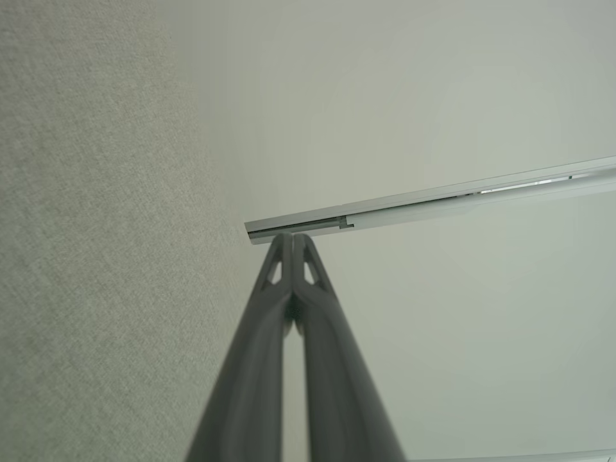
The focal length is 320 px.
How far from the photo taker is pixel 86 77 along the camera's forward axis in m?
0.193

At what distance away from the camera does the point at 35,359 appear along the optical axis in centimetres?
13.9

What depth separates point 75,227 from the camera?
16.9 cm

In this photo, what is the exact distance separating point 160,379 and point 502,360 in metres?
0.983

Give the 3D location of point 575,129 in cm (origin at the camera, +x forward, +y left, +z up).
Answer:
(59.8, -52.1, 19.7)

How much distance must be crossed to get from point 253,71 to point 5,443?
0.624 meters

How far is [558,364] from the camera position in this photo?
0.882m

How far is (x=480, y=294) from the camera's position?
2.645ft

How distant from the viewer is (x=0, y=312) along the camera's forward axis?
5.05 inches

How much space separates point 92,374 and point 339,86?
0.590m

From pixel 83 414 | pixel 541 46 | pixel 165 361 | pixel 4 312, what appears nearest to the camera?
pixel 4 312

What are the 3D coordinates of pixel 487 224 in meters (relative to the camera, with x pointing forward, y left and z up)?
(0.716, -0.409, 0.016)

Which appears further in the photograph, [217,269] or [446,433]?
[446,433]

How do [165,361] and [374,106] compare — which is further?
[374,106]

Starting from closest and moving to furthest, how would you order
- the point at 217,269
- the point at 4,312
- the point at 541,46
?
the point at 4,312, the point at 217,269, the point at 541,46

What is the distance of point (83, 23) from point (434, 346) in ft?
3.227

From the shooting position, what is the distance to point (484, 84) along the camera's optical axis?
0.574 m

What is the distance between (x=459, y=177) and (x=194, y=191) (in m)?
0.571

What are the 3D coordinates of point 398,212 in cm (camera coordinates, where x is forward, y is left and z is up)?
(72.4, -20.9, 4.4)

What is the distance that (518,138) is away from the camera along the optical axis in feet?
2.021

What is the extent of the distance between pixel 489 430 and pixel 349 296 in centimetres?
72.5

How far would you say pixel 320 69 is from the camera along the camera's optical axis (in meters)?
0.587

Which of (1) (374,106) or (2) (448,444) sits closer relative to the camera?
(1) (374,106)
